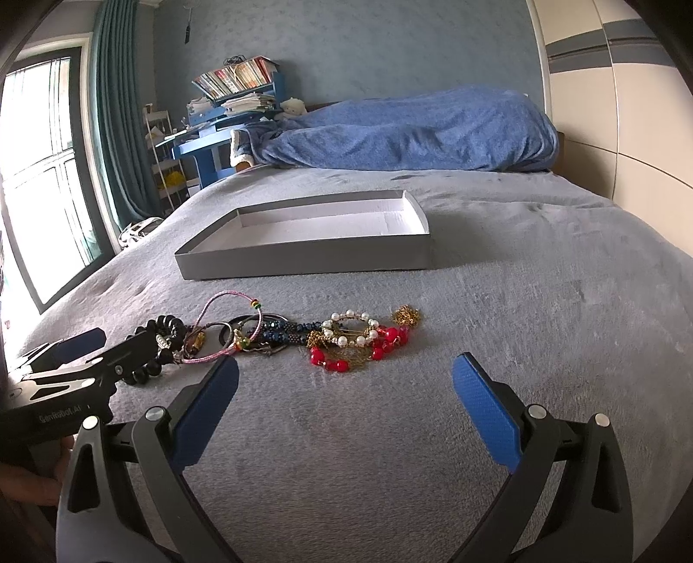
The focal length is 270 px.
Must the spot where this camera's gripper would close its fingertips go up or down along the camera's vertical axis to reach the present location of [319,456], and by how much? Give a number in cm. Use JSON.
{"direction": "down", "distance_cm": 4.8}

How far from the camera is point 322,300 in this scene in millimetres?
231

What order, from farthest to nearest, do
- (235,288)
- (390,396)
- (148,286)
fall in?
(148,286) > (235,288) > (390,396)

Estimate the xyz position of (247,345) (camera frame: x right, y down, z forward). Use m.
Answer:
(-0.068, 0.044, 0.180)

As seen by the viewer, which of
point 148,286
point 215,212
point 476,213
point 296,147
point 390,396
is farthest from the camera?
point 296,147

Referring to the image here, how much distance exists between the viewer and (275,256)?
0.855 ft

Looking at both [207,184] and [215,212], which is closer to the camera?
[215,212]

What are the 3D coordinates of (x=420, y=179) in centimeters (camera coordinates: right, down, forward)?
(19.8, -26.8, 62.8)

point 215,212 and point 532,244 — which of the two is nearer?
point 532,244

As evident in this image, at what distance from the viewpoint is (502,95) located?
2.514 ft

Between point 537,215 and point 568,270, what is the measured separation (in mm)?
203

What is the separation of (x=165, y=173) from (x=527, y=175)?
2422 millimetres

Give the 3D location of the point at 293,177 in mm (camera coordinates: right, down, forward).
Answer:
(-172, -369, 856)

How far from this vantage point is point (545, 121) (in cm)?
66.3

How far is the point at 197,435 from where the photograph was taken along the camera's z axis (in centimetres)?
6.7

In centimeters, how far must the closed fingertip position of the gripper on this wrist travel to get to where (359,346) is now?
4.5

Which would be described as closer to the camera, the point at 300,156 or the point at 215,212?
the point at 215,212

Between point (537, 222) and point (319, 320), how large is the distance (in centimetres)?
38.4

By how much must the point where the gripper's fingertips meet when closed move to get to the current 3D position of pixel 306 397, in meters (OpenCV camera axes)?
(-0.023, 0.029, 0.017)

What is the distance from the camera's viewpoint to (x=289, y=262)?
10.39 inches

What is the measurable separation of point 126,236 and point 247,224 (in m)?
1.551

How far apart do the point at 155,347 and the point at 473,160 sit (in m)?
1.025

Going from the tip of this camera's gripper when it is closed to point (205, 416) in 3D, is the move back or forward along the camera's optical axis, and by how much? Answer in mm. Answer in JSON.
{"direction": "back", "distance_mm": 54}

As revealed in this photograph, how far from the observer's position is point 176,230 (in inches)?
19.39

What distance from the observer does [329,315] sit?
21.4cm

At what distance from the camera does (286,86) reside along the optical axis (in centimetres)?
147.5

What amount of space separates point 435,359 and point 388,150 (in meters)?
0.945
